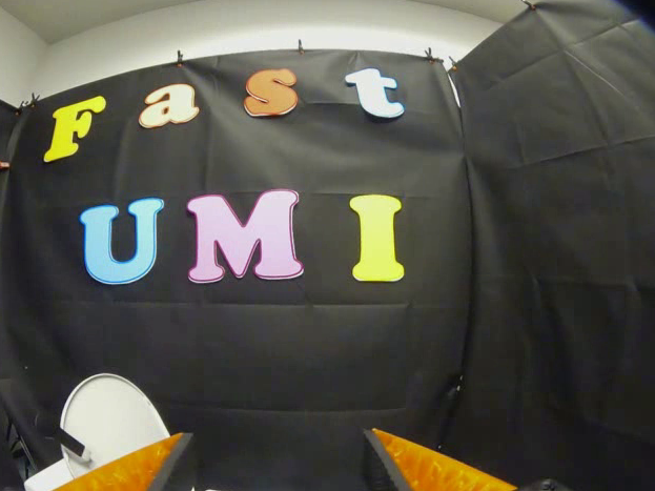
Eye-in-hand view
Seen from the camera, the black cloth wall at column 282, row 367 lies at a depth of 960 millimetres.
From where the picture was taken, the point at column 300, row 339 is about 986 millimetres away.
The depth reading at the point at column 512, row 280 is 950 millimetres.
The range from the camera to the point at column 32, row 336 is 871 millimetres.
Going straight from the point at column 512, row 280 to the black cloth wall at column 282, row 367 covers 770 millimetres.
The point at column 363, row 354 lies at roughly 998 millimetres from the camera.
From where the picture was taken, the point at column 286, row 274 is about 1030 millimetres away.
